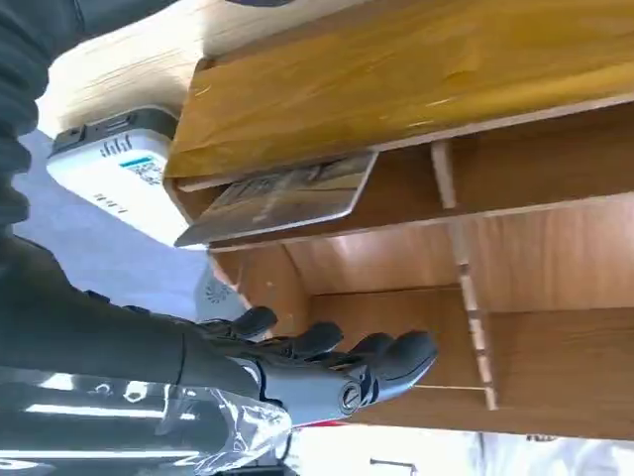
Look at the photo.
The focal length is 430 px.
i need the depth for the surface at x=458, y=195 The depth of the surface at x=458, y=195 is 145 mm.
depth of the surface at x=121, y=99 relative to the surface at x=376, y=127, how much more Depth-wise, the surface at x=121, y=99 exceeds the surface at x=376, y=127 by 89 mm.
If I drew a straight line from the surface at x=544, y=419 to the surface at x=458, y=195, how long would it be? The distance separating the surface at x=544, y=419 and the surface at x=458, y=195 is roughly 137 mm.
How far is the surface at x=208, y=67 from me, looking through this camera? From the viewpoint of this photo, the surface at x=208, y=67 is 189 mm away.
